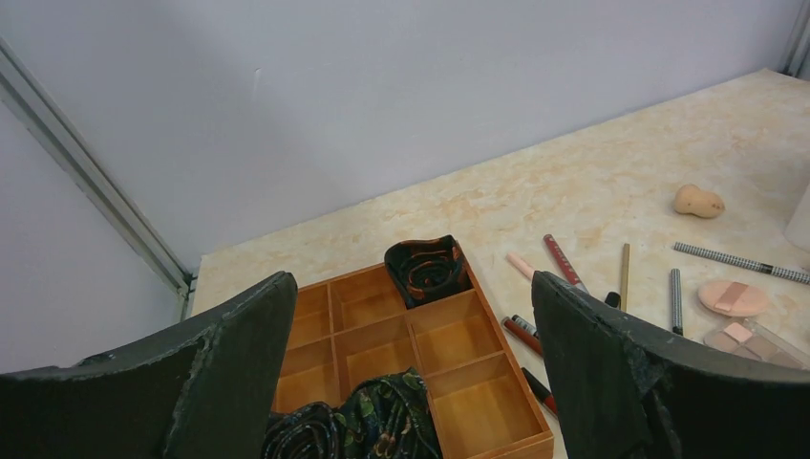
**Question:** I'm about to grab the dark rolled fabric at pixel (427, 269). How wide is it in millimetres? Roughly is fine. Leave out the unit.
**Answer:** 84

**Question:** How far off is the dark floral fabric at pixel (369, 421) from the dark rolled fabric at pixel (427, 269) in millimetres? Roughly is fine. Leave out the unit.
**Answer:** 204

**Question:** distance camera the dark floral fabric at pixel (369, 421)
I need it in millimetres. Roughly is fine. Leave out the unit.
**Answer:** 347

